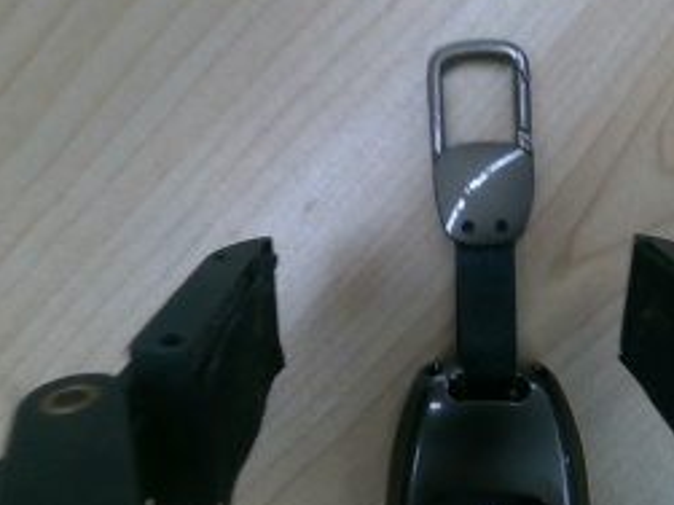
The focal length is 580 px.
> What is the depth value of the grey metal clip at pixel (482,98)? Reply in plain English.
Its depth is about 12.4 cm.
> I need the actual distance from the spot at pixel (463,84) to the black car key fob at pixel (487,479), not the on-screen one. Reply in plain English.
It comes to 8.1 cm.
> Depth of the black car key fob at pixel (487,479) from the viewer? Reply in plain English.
Its depth is about 11.0 cm.
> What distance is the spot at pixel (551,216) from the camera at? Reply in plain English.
Its depth is about 12.3 cm.
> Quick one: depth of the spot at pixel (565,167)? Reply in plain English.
It's about 12.1 cm away.
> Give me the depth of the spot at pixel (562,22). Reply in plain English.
Roughly 11.9 cm from the viewpoint.
